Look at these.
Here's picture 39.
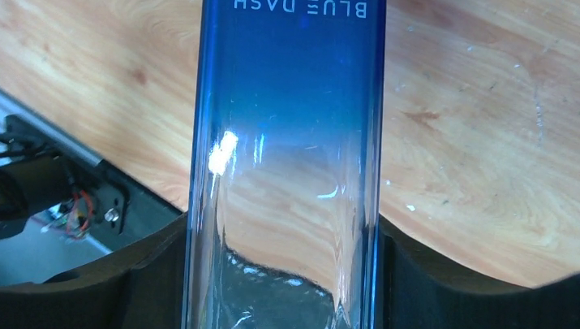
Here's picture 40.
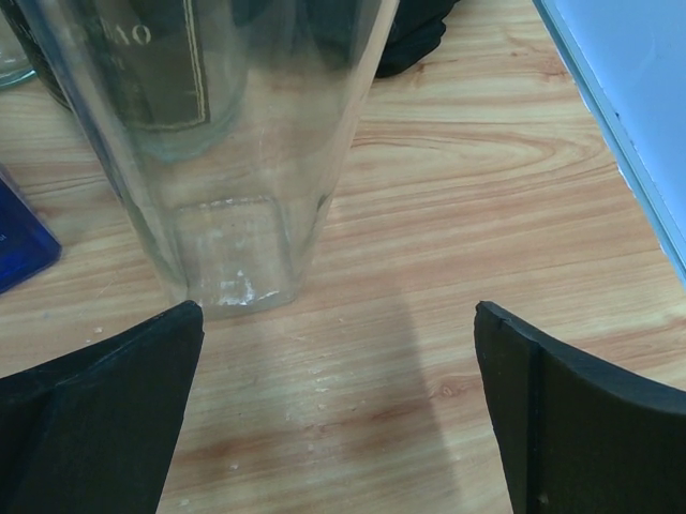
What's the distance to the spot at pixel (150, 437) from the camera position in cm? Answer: 11.3
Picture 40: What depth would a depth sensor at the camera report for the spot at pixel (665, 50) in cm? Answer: 29.7
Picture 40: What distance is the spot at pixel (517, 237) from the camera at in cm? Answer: 22.7
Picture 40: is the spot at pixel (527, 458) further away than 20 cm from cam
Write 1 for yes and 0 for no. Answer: 0
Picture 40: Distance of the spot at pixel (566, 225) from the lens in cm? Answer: 23.6
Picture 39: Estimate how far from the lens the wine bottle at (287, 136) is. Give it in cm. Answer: 10.6
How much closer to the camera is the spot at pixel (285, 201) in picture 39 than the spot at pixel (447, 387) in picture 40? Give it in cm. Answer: 8.5
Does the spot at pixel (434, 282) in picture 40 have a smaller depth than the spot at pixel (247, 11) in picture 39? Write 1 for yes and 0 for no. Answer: 0
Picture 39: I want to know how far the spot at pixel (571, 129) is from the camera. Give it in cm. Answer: 20.8
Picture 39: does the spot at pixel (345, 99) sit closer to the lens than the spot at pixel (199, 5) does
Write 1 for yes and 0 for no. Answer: 1
